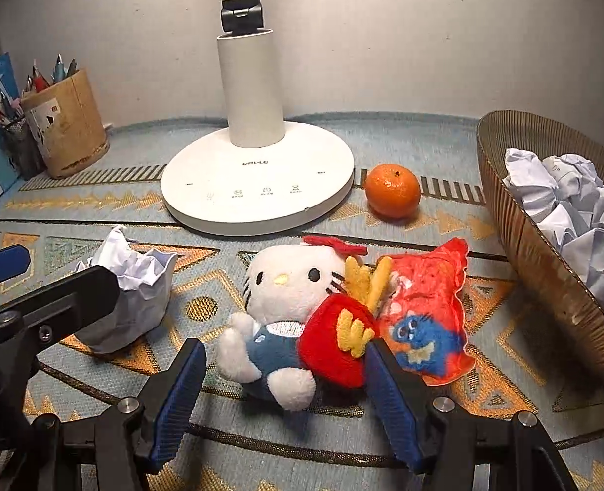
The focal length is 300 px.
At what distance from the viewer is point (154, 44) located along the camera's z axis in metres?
0.258

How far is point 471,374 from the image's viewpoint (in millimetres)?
129

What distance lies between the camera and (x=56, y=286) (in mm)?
76

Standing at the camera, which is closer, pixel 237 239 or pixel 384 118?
pixel 237 239

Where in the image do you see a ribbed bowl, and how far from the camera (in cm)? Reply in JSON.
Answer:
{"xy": [541, 262], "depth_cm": 10.1}

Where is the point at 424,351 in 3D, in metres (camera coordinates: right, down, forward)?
(0.052, 0.043, 0.113)

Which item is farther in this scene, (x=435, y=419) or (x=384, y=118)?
(x=384, y=118)

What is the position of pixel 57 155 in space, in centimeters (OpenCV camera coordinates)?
(-29.0, -11.5, 26.6)

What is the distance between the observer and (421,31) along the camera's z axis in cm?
22.1

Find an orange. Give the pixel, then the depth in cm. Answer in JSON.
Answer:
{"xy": [393, 191], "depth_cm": 19.1}

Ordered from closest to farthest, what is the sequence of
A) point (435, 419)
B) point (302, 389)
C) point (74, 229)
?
point (435, 419) < point (302, 389) < point (74, 229)

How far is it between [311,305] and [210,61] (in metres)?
0.290

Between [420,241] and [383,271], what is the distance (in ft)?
0.254

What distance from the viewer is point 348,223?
0.207 metres

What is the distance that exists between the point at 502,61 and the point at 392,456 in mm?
343

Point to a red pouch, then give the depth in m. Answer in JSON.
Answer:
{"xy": [427, 311], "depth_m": 0.123}

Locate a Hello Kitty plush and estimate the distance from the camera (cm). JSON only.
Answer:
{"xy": [279, 306], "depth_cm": 12.1}

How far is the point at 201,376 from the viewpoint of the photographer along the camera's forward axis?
0.338ft

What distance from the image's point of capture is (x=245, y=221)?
18.7cm

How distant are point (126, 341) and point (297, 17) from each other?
0.301 meters

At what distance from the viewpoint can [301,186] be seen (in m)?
0.210
